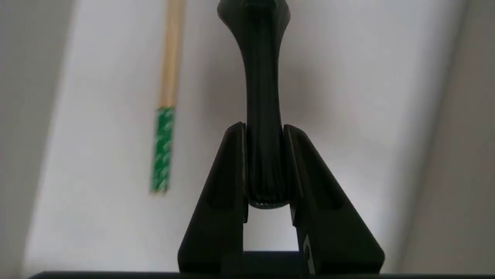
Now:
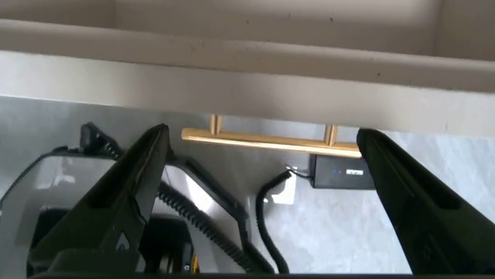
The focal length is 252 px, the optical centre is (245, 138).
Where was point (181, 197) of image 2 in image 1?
out of view
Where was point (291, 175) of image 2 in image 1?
out of view
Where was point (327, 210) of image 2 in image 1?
out of view
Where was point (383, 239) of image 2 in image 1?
out of view
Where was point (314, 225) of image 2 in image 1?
out of view
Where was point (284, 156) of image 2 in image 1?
out of view
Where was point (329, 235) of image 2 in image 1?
out of view
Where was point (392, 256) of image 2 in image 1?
out of view
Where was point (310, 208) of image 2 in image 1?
out of view
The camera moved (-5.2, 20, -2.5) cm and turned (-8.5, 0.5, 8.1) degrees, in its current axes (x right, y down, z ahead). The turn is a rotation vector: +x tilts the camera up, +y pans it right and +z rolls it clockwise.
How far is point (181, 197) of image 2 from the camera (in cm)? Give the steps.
In image 1: out of view, so can't triangulate
Estimated depth ~ 41.7 cm
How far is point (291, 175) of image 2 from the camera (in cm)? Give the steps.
In image 1: out of view, so can't triangulate
Estimated depth ~ 64.1 cm
